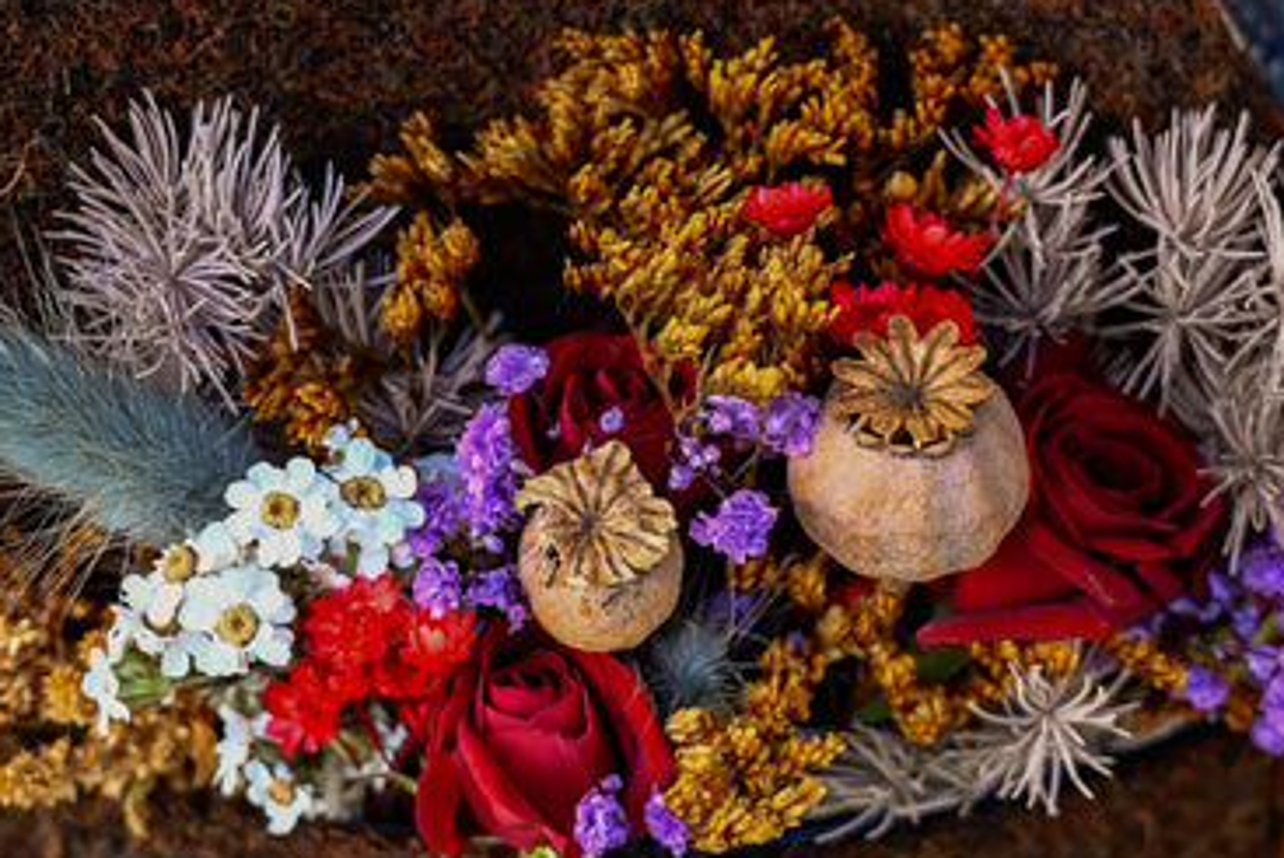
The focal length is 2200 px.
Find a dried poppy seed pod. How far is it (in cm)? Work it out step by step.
Pixel: (911, 460)
Edges: (890, 583), (939, 323)
Span in the image = √((939 - 890)² + (583 - 323)²) = 265 px
Real span ≈ 2.5 cm
Depth = focal length · real span / span in the image = 2200 · 2.5 / 265 = 20.8 cm
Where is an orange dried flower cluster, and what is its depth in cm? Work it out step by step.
Pixel: (694, 183)
Edges: (407, 232), (1044, 78)
Span in the image = √((1044 - 407)² + (232 - 78)²) = 655 px
Real span ≈ 6.9 cm
Depth = focal length · real span / span in the image = 2200 · 6.9 / 655 = 23.2 cm
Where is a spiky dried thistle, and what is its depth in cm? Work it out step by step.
Pixel: (197, 239)
Edges: (68, 299), (337, 176)
Span in the image = √((337 - 68)² + (299 - 176)²) = 296 px
Real span ≈ 3.1 cm
Depth = focal length · real span / span in the image = 2200 · 3.1 / 296 = 23.0 cm
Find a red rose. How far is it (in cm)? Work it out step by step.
Pixel: (1089, 516)
Edges: (1030, 639), (1142, 404)
Span in the image = √((1142 - 1030)² + (639 - 404)²) = 260 px
Real span ≈ 2.6 cm
Depth = focal length · real span / span in the image = 2200 · 2.6 / 260 = 22.0 cm
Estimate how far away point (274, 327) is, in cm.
23.6
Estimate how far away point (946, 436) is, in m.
0.21
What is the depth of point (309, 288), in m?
0.24
